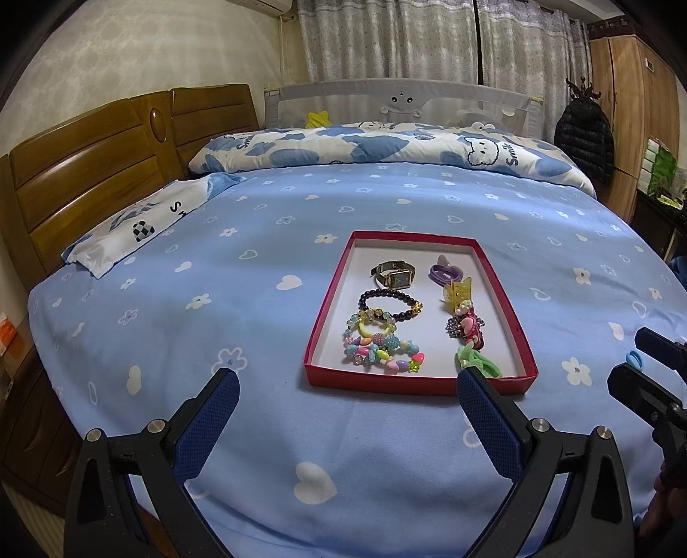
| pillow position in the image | (142, 228) |
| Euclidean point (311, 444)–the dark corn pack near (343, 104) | Not found. |
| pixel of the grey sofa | Not found. |
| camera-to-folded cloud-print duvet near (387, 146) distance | 100.7 centimetres. |
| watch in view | True. |
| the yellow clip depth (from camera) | 34.2 centimetres. |
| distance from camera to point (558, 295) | 34.8 centimetres. |
